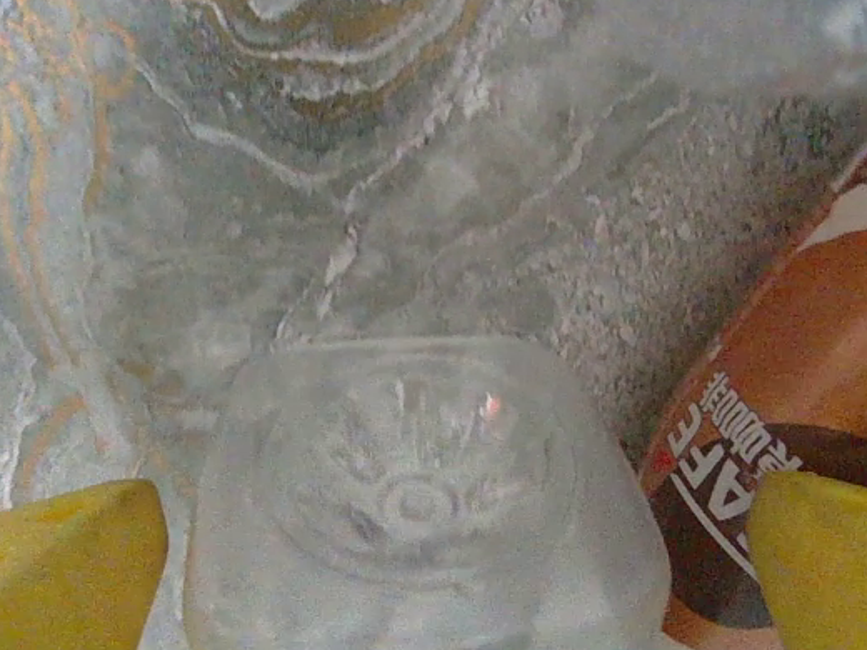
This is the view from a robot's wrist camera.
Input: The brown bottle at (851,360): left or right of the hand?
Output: right
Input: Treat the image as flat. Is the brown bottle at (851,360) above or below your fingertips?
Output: above
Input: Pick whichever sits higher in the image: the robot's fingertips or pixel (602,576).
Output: the robot's fingertips
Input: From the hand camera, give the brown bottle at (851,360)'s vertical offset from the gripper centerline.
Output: up 0.023 metres
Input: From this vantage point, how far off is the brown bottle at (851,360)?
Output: about 0.086 metres
